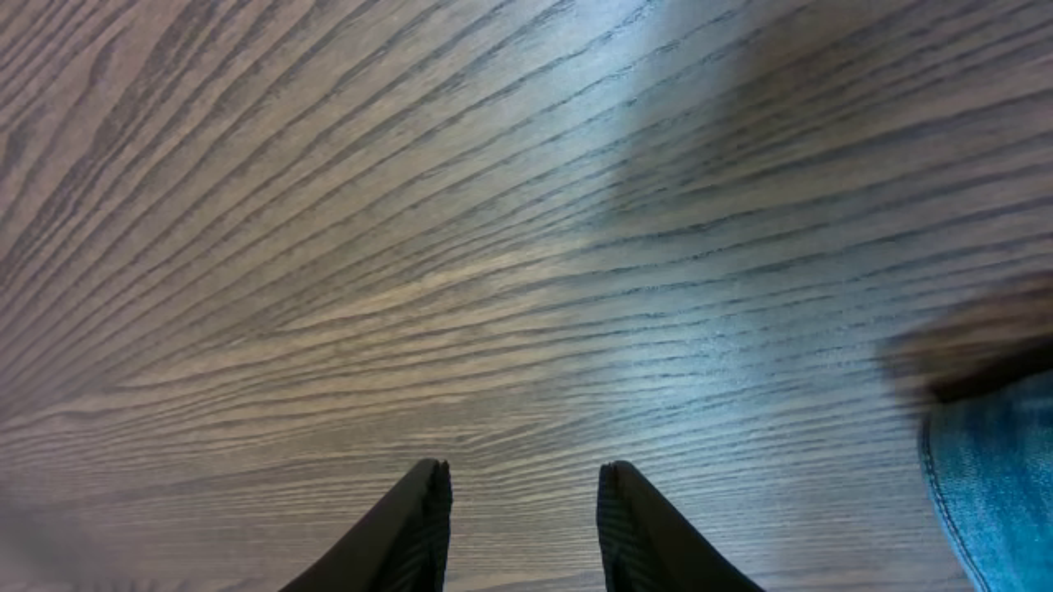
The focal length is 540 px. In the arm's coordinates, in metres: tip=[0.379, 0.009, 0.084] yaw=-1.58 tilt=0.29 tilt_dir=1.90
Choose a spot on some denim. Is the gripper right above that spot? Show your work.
Denim: pixel (984, 434)
Where the gripper would land: (602, 263)
Gap right in the picture ≈ 0.103 m
Gap up in the picture ≈ -0.021 m
Picture right, in the arm's axes = (cos(yaw), sin(yaw)) = (cos(-1.58), sin(-1.58)) = (-0.009, -1.000)
Picture up, in the arm's axes = (-sin(yaw), cos(yaw)) = (1.000, -0.009)
Move = gap right · picture right + gap up · picture up = 0.103 · (-0.009, -1.000) + (-0.021) · (1.000, -0.009) = (-0.022, -0.103) m
Target = tip + move = (0.379, 0.009) + (-0.022, -0.103) = (0.357, -0.094) m
Length of the move = √((-0.022)² + (-0.103)²) = 0.105 m
Lined up (within 0.02 m)? 0.105 ≥ 0.02, so no
